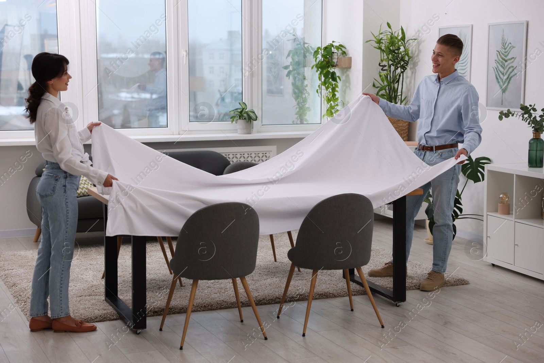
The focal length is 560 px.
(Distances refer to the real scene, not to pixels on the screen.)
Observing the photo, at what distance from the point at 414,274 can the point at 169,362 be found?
7.05ft

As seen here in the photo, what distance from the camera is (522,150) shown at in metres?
4.55

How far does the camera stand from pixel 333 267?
303 cm

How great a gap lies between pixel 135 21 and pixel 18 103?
142 cm

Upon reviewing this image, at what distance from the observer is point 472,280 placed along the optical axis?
4.07m

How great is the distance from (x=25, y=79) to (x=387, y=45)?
363cm

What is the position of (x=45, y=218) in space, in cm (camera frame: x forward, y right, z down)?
(300, -121, 20)

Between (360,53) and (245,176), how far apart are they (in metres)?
2.83

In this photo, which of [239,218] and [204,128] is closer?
[239,218]

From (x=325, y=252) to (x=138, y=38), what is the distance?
3.78 meters

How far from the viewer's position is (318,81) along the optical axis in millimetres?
6723

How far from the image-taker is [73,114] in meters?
5.47

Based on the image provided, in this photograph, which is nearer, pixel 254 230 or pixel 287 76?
pixel 254 230

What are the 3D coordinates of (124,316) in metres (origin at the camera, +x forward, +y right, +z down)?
(3.17, -0.83, 0.76)

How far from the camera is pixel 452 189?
378 centimetres

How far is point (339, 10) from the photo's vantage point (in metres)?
6.36

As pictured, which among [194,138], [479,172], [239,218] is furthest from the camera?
[194,138]

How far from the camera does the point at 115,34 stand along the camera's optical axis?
577 centimetres

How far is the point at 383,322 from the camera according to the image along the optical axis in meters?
3.25

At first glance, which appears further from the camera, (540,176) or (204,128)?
(204,128)

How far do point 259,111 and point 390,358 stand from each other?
13.5 ft

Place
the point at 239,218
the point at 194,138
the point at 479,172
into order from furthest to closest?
the point at 194,138
the point at 479,172
the point at 239,218

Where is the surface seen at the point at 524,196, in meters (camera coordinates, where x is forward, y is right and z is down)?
(4.14, 1.86, 0.11)
